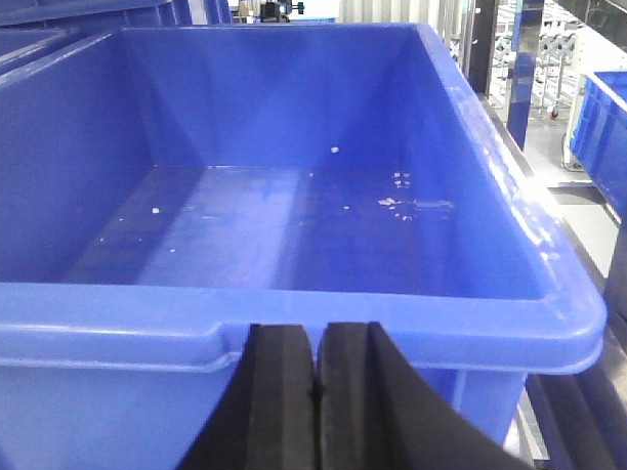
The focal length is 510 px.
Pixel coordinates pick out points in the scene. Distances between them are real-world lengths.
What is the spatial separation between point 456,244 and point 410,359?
0.568ft

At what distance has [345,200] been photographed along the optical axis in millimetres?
542

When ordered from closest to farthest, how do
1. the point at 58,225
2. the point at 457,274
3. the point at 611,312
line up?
the point at 457,274 → the point at 611,312 → the point at 58,225

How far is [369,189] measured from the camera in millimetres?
557

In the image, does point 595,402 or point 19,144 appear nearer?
point 595,402

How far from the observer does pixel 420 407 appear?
0.081 metres

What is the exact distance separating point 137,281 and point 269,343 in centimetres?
36.4

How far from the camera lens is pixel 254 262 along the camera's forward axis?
45.5cm

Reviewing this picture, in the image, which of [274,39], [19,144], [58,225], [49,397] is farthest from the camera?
[274,39]

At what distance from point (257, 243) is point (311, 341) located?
1.108 ft

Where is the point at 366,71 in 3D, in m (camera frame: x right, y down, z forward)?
(0.057, -0.177, 0.545)

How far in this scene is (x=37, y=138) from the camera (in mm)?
403

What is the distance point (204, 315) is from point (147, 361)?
0.075 feet

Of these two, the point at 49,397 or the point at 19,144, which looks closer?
the point at 49,397

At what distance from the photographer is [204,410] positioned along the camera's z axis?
179 mm

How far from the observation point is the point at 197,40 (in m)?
0.544

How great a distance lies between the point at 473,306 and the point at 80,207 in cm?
40.9

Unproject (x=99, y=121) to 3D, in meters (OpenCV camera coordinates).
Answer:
(-0.208, -0.111, 0.497)

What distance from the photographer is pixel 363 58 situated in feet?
1.769

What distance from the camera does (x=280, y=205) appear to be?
53.7 cm

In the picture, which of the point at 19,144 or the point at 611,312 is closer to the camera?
the point at 611,312

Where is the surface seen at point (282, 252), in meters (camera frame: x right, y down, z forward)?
(-0.029, 0.016, 0.467)

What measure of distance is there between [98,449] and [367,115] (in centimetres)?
45.3
